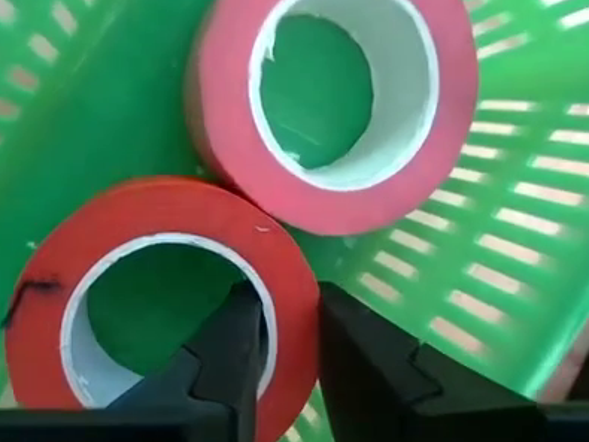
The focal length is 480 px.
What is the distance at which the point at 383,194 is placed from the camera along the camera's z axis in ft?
0.36

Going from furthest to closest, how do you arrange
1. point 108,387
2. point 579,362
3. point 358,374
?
1. point 579,362
2. point 108,387
3. point 358,374

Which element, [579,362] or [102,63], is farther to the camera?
[579,362]

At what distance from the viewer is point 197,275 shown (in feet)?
0.40

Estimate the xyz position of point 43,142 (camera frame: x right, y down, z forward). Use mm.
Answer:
(-58, -18, 107)

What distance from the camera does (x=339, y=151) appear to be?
5.08 inches

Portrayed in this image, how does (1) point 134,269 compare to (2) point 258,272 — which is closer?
(2) point 258,272

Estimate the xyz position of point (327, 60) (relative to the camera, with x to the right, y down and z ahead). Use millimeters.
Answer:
(8, -41, 125)

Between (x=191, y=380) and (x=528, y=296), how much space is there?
0.08 metres

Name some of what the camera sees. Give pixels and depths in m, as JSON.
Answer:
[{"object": "red tape roll", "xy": [155, 311], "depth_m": 0.121}]

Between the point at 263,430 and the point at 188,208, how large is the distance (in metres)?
0.04

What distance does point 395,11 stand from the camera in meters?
0.11

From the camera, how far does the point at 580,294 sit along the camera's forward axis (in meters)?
0.10

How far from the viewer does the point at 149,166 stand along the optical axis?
0.380 feet

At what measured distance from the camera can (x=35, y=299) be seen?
8.4cm

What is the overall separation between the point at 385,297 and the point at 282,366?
46 mm

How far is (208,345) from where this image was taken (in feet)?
0.24

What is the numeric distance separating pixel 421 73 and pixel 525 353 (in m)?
0.06
